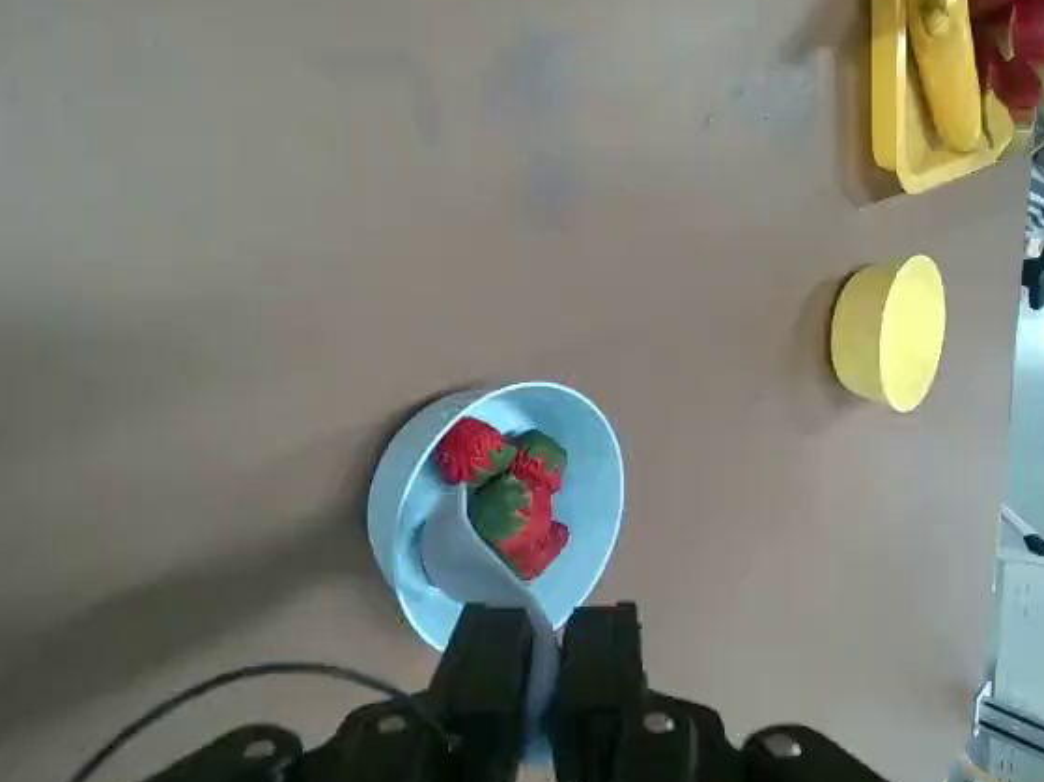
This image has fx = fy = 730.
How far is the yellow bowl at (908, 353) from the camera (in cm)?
53.3
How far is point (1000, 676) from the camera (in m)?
2.660
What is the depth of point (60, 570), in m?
0.230
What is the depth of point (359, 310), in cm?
28.6
